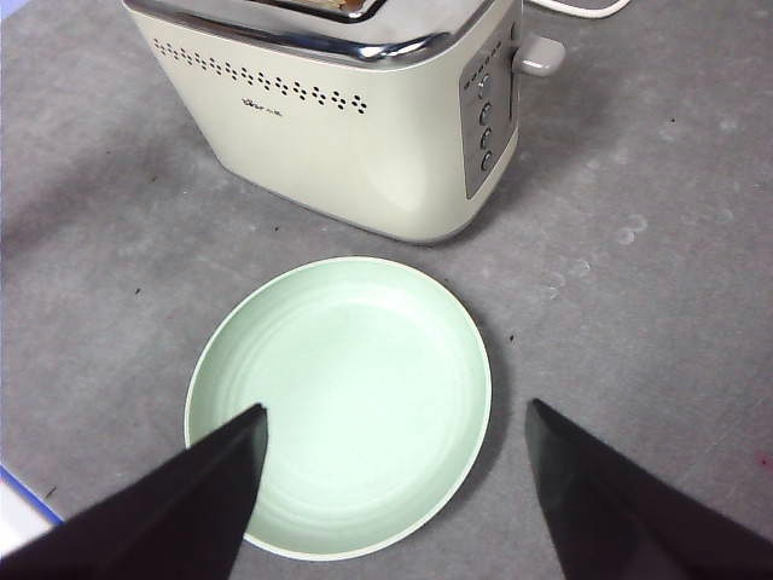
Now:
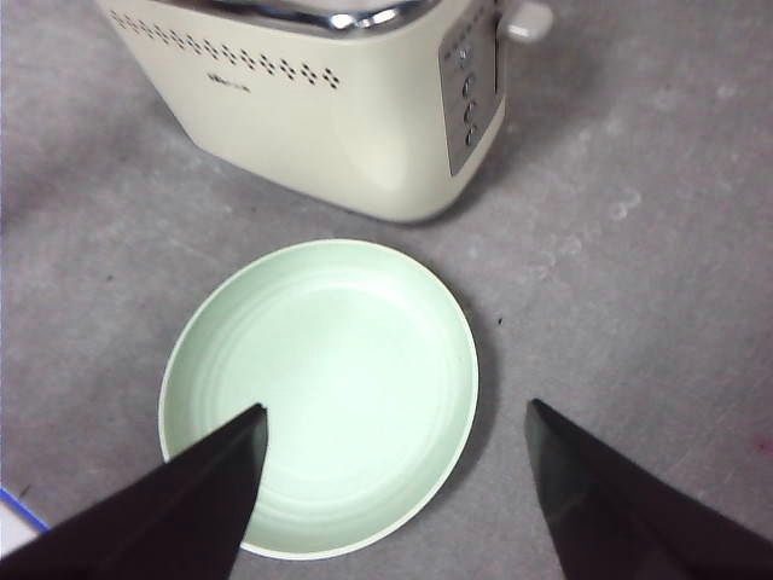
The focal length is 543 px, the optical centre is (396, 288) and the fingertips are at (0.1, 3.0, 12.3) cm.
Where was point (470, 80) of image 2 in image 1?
[487, 108]
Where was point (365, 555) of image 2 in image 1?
[379, 559]
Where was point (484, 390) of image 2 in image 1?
[496, 403]
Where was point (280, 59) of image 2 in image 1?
[312, 86]
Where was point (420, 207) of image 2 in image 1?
[437, 228]
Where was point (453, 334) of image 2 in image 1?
[466, 348]
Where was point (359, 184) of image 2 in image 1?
[378, 205]
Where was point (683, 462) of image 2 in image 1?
[688, 475]
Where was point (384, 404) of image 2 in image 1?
[398, 415]
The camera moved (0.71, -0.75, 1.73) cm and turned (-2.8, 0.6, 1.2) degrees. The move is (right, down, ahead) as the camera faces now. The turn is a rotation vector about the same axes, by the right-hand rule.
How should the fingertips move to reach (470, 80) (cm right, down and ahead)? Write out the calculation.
Same point in image 1: (487, 108)
Lens distortion: small
Corrected for the turn = (487, 108) rotated by (2.8, -0.6, -1.2) degrees = (479, 77)
Parallax in x = 479 - 470 = 9 px, too small to triangulate
Estimated depth ≈ 32.0 cm
Right of the camera = (x - centre x) · depth / focal length = (470 - 396) · 32.0 / 543 = 4.4 cm
Down from the camera = (y - centre y) · depth / focal length = (80 - 288) · 32.0 / 543 = -12.3 cm
From the fingertips = (right, down, depth) - fingertips = (4.4, -12.3, 32.0) - (0.1, 3.0, 12.3) = (4.3, -15.3, 19.7) cm
Between the fingers? no
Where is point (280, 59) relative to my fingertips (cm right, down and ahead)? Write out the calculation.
Same point in image 1: (312, 86)
Lens distortion: small
Corrected for the turn = (312, 86) rotated by (2.8, -0.6, -1.2) degrees = (300, 57)
Parallax in x = 300 - 280 = 20 px
Pixels from centre = 300 - 396 = -96 px
Depth = (focal length · move right - pixels from centre · move ahead) / parallax = (543 · 0.71 - (-96) · 1.73) / 20 = (385.53 - (-166.08)) / 20 = 551.61 / 20 = 27.6 cm
Right of the camera ≈ -5.8 cm
Down from the camera ≈ -11.5 cm
From the fingertips = (right, down, depth) - fingertips = (-5.8, -11.5, 27.6) - (0.1, 3.0, 12.3) = (-5.9, -14.5, 15.3) cm
Between the fingers? no
